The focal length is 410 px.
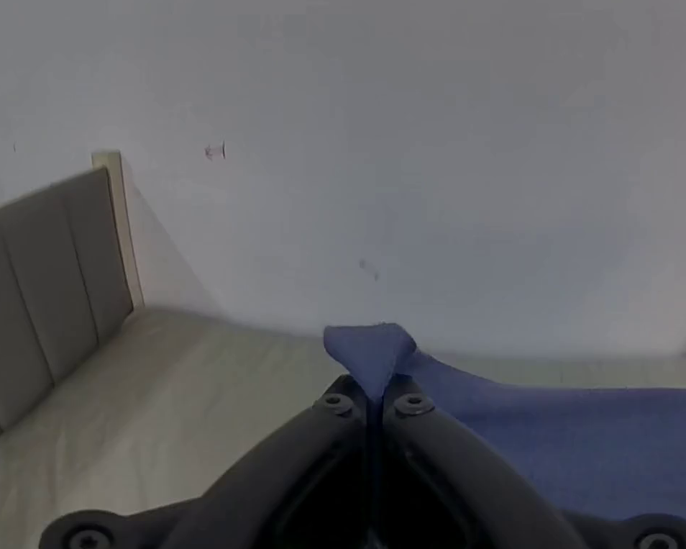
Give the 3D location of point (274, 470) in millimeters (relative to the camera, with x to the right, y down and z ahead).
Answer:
(-13, 38, 73)

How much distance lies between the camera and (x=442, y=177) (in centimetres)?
72.2

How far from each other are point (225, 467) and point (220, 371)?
0.238m

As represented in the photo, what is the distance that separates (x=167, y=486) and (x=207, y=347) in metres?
0.356

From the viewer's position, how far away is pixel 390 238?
79.9 centimetres

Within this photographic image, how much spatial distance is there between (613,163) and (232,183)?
0.764 m

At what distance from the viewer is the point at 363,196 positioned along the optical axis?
2.528 ft

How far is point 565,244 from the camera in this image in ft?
2.393

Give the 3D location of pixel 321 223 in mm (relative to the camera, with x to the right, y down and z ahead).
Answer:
(-45, -102, 815)

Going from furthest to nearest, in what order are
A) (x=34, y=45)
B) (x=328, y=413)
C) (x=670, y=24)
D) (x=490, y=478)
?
(x=34, y=45), (x=670, y=24), (x=328, y=413), (x=490, y=478)

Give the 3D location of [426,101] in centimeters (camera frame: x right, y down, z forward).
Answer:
(14.6, -30.5, 66.4)

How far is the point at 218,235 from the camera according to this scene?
2.886 ft

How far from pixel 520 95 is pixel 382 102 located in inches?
9.91

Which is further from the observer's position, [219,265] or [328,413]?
[219,265]

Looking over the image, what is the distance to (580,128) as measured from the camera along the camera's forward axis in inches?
24.49

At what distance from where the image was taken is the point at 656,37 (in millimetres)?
504

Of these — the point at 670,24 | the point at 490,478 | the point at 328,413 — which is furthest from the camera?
the point at 670,24

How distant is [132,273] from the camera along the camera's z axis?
3.152ft

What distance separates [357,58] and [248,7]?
242 millimetres

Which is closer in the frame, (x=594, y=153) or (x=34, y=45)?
(x=594, y=153)

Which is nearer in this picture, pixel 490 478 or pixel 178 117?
pixel 490 478

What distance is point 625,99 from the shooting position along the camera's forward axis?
1.888 ft

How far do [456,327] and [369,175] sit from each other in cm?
37.8
